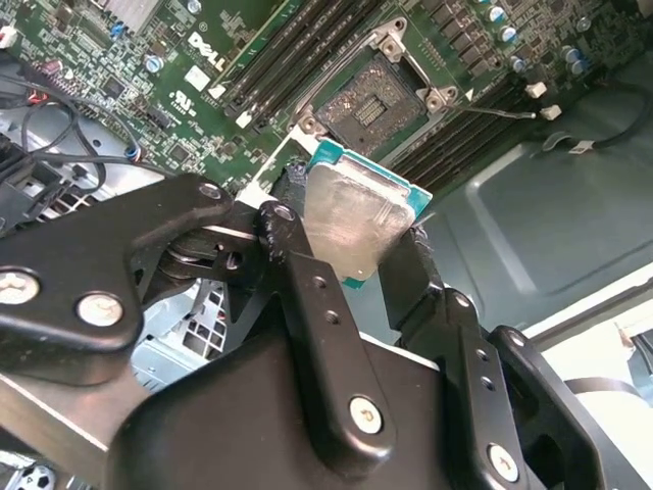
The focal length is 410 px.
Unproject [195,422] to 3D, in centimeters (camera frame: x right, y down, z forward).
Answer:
(-1.8, 2.5, 5.6)

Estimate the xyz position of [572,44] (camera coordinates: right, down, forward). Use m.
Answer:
(0.155, -0.124, 0.250)

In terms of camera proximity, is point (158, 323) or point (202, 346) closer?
point (158, 323)

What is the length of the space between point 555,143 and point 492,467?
0.830 ft

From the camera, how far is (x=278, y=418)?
6.2 cm

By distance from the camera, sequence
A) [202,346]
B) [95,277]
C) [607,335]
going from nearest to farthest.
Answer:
[95,277] < [202,346] < [607,335]

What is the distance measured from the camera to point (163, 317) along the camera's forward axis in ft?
0.911

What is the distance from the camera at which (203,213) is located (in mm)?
96

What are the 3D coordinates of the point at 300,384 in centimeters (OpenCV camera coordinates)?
(-0.4, 2.4, 6.9)

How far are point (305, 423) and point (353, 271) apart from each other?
0.098 meters

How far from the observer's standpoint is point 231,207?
10.8 cm

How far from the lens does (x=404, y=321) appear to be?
128 millimetres

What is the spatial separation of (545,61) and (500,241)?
120 millimetres

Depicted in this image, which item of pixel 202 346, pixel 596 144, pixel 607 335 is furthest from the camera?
pixel 607 335

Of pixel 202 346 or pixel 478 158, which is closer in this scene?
pixel 478 158

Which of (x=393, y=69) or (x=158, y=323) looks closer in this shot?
(x=393, y=69)

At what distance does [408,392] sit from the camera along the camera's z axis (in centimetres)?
8.1

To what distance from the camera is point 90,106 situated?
27.6 centimetres

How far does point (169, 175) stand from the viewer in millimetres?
296

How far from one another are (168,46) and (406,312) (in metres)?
0.229

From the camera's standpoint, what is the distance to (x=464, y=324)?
107 millimetres

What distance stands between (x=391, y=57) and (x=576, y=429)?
22.8 cm
